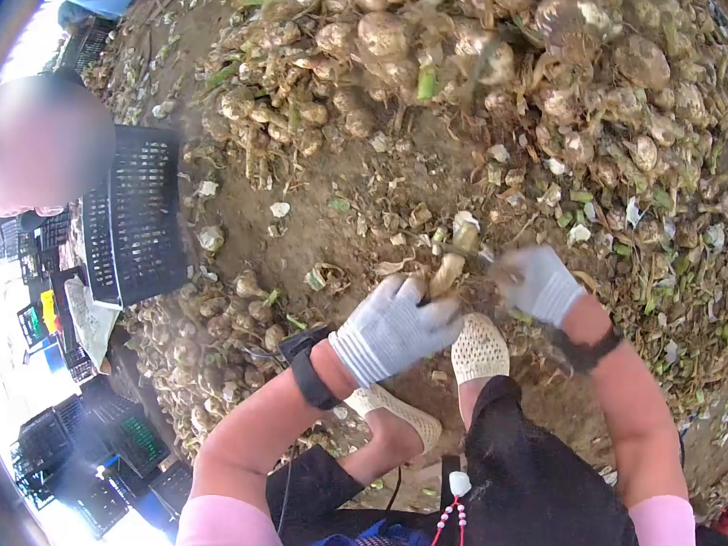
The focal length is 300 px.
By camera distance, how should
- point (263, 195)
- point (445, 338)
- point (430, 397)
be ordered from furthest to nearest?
point (263, 195) > point (430, 397) > point (445, 338)

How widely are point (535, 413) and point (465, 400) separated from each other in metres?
0.17

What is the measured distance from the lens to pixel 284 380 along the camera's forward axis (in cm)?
28.0

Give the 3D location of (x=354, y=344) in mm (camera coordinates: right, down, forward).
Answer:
(-10, 69, 283)

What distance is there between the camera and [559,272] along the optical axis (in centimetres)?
28.2

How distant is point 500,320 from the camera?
1.388ft

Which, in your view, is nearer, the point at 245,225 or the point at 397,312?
the point at 397,312

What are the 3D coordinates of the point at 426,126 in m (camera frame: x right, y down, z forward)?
(0.093, -0.230, 0.416)

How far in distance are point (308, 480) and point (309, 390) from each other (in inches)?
11.44

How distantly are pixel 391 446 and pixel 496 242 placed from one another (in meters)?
0.39

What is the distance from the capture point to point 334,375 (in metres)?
0.27

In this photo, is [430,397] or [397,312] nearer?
[397,312]

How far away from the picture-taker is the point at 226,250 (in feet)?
2.09

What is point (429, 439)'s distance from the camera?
1.569ft

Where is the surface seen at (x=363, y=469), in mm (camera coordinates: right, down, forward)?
(-12, 335, 425)

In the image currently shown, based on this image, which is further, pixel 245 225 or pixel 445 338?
pixel 245 225

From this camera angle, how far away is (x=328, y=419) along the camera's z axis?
25.85 inches

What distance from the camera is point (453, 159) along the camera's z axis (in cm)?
41.8

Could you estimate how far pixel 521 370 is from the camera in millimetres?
432

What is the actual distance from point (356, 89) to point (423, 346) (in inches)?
16.41

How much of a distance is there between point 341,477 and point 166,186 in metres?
0.77

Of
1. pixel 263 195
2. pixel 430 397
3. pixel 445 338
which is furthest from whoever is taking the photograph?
pixel 263 195

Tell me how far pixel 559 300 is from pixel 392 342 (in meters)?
0.19
